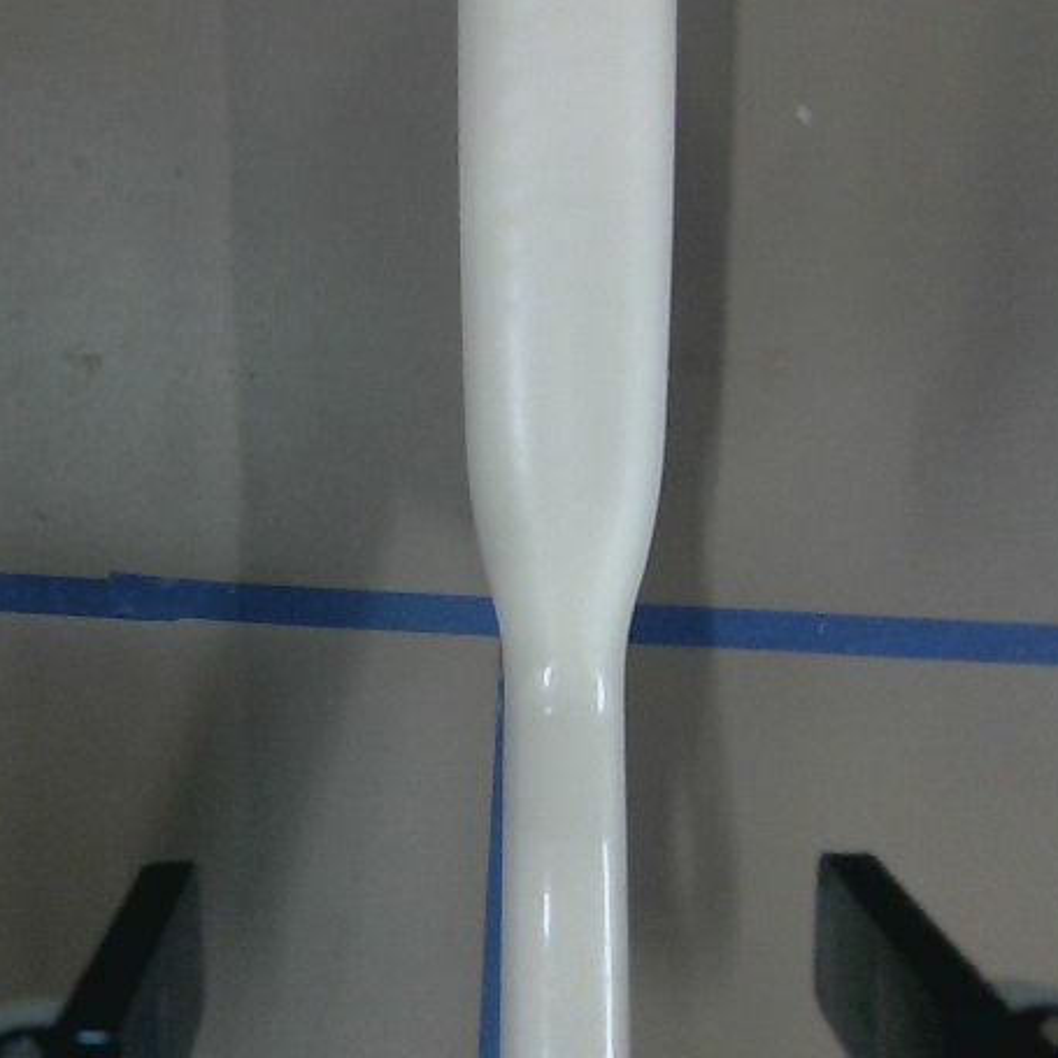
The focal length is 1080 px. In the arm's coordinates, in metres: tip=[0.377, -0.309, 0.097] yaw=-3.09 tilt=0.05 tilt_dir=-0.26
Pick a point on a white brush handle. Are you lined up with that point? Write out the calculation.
White brush handle: at (568, 22)
Where the gripper would land: (501, 780)
Gap right in the picture ≈ 0.014 m
Gap up in the picture ≈ 0.138 m
Picture right, in the arm's axes = (cos(yaw), sin(yaw)) = (cos(-3.09), sin(-3.09)) = (-0.999, -0.052)
Picture up, in the arm's axes = (-sin(yaw), cos(yaw)) = (0.052, -0.999)
Move = gap right × picture right + gap up × picture up = 0.014 × (-0.999, -0.052) + 0.138 × (0.052, -0.999) = (-0.007, -0.139) m
Target = tip + move = (0.377, -0.309) + (-0.007, -0.139) = (0.370, -0.448) m
Length of the move = √((-0.007)² + (-0.139)²) = 0.139 m
Lined up (within 0.02 m)? 0.139 ≥ 0.02, so no
